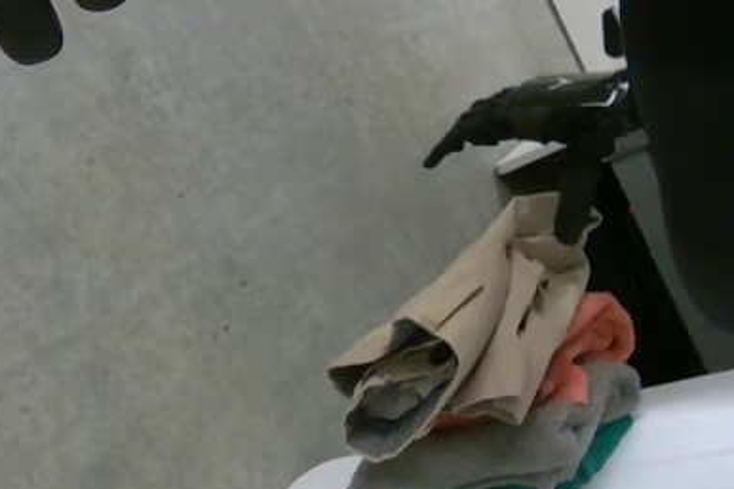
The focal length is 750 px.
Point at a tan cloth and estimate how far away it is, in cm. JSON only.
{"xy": [468, 347], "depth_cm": 53.2}
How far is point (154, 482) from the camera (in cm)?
79.2
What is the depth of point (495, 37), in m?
2.068
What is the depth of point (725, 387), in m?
0.640
